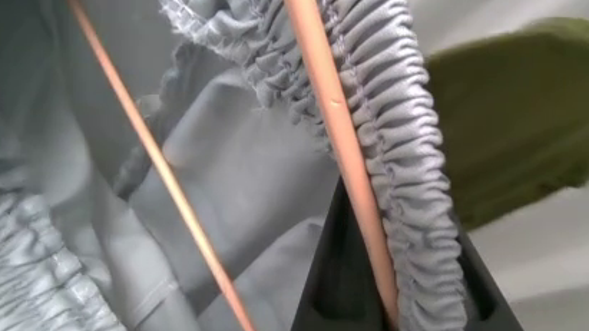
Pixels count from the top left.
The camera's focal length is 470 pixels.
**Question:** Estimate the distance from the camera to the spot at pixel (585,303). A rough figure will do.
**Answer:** 89 cm

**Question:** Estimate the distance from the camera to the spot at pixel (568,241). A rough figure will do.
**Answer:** 94 cm

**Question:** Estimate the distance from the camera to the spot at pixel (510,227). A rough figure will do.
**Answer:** 109 cm

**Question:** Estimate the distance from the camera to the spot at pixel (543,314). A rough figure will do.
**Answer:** 95 cm

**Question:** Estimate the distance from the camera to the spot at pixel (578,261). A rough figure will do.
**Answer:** 90 cm

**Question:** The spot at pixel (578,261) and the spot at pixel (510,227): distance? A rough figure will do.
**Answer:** 20 cm

